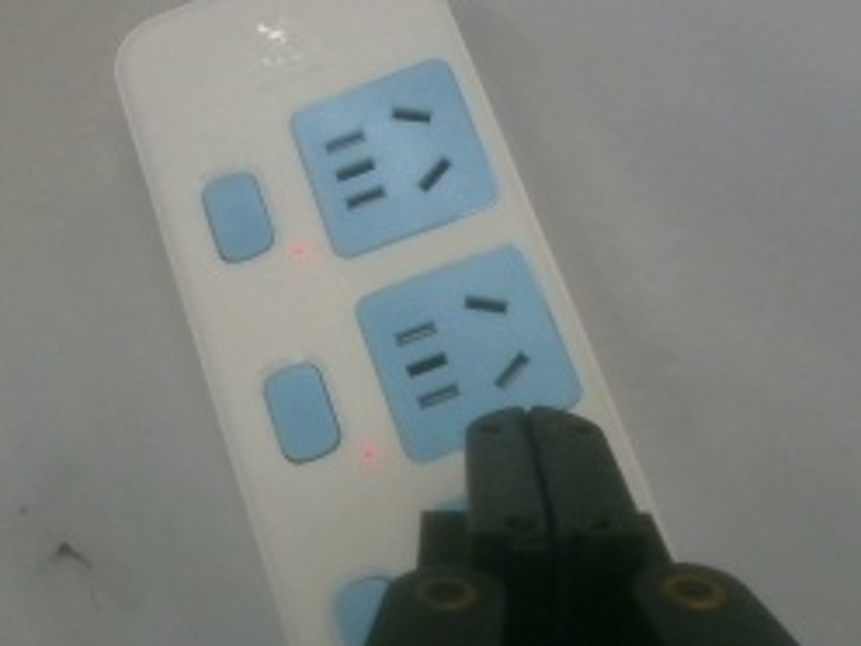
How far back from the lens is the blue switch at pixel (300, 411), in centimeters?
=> 14
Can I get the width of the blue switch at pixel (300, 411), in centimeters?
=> 1
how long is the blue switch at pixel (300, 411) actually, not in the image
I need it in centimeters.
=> 2
